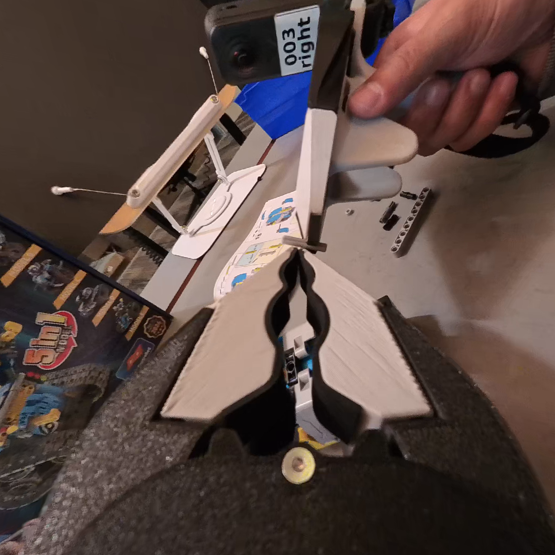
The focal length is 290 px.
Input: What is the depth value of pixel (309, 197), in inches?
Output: 5.5 inches
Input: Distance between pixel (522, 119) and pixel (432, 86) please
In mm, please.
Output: 60 millimetres
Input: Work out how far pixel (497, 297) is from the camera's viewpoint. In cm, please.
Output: 16.1 centimetres
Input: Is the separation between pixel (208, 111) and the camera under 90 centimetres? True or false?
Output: true
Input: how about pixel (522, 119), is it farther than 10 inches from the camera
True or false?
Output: false
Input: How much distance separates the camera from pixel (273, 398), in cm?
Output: 7.1 centimetres
